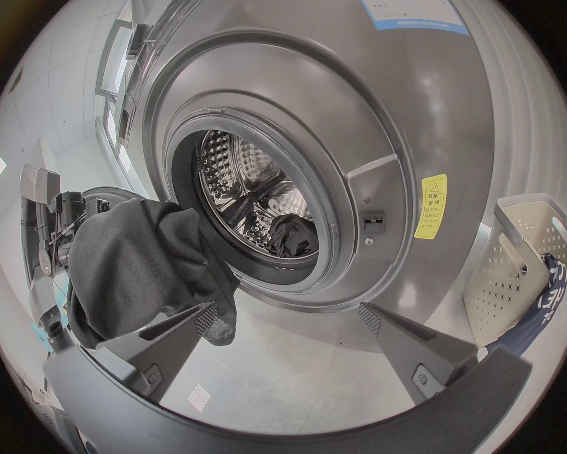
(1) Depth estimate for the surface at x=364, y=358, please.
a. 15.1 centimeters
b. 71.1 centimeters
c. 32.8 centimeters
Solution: c
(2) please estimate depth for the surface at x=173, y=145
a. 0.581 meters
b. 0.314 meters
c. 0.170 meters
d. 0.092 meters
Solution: c
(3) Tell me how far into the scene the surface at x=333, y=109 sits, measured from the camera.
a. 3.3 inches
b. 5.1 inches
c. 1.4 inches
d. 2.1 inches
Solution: a
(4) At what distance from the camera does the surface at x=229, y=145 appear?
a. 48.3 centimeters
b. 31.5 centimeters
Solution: a
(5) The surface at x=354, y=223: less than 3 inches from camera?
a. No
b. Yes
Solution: a
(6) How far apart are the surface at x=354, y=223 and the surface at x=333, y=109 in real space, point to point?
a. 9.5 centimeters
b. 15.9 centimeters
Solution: a
